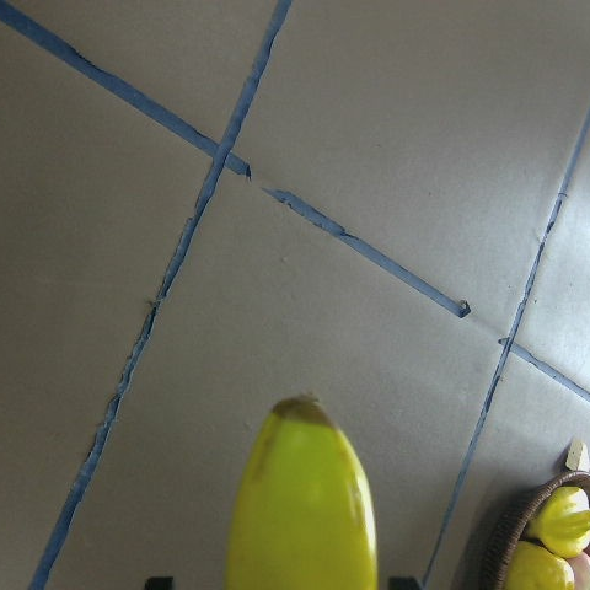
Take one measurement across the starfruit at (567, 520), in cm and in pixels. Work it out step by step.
Actual span: about 6.0 cm
Opposite edges: (542, 505), (589, 534)
Span in pixels = sqrt((589 - 542)^2 + (534 - 505)^2) = 55 px
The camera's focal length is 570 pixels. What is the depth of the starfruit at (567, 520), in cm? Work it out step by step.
Depth = focal length * actual span / span in pixels = 570 * 6.0 / 55 = 62.2 cm
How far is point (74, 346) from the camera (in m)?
0.340
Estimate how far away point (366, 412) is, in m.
0.490
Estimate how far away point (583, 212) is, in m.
0.646
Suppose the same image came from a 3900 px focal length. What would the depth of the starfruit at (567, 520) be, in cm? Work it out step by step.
Depth = focal length * actual span / span in pixels = 3900 * 6.0 / 55 = 425.5 cm
